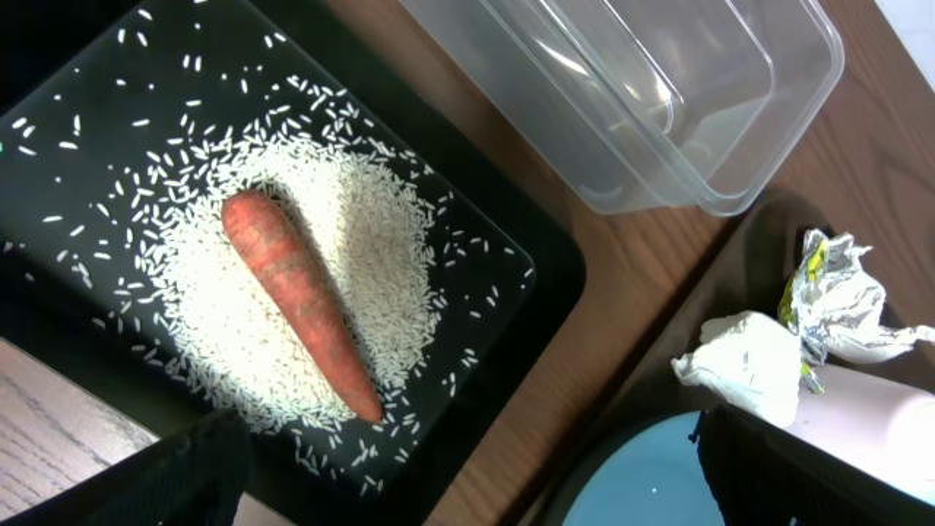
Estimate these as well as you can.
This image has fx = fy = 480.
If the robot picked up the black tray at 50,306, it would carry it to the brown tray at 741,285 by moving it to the right in the frame.
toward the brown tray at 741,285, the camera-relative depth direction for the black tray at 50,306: farther
